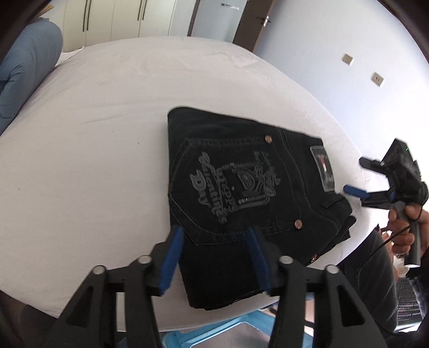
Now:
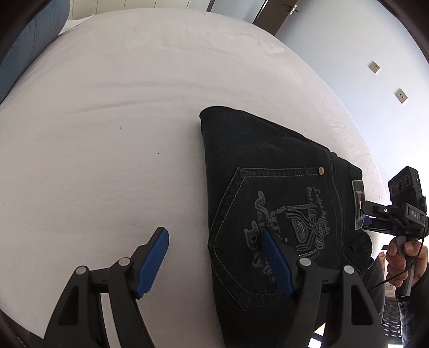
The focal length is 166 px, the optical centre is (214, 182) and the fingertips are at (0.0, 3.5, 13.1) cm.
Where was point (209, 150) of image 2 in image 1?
[170, 134]
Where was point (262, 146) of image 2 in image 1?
[208, 126]
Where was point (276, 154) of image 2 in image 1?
[221, 130]
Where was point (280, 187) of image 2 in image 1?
[225, 152]
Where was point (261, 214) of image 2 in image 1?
[206, 168]
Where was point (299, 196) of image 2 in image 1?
[246, 158]
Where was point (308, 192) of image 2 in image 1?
[255, 155]
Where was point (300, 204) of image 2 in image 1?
[247, 162]
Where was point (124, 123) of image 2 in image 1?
[113, 129]
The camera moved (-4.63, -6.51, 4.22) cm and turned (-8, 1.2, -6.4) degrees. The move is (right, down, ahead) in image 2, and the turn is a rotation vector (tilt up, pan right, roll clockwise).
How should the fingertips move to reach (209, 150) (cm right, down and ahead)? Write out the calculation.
Same point in image 1: (170, 134)
Lens distortion: too large to triangulate
Depth by eye ≈ 14.3 cm
Right of the camera = (x - centre x) · depth / focal length = (209 - 214) · 14.3 / 166 = -0.4 cm
Down from the camera = (y - centre y) · depth / focal length = (150 - 182) · 14.3 / 166 = -2.8 cm
From the fingertips = (right, down, depth) - fingertips = (-0.4, -2.8, 14.3) - (0.0, 3.5, 13.1) = (-0.4, -6.3, 1.2) cm
If I closed now, would that point be between the fingertips? no
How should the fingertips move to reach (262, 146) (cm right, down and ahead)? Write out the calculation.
Same point in image 1: (208, 126)
Lens distortion: small
Without the rotation = (208, 126) rotated by (8, -1.2, 6.4) degrees = (212, 98)
Shift in x = 212 - 262 = -50 px
Pixels from centre = 212 - 214 = -2 px
Depth = (focal length · move right - pixels from centre · move ahead) / shift = (166 · (-4.63) - (-2) · 4.22) / (-50) = (-768.58 - (-8.44)) / (-50) = -760.14 / (-50) = 15.2 cm
Right of the camera ≈ 4.6 cm
Down from the camera ≈ -3.5 cm
From the fingertips = (right, down, depth) - fingertips = (4.6, -3.5, 15.2) - (0.0, 3.5, 13.1) = (4.6, -7.0, 2.1) cm
If I closed now, would that point be between the fingertips? no
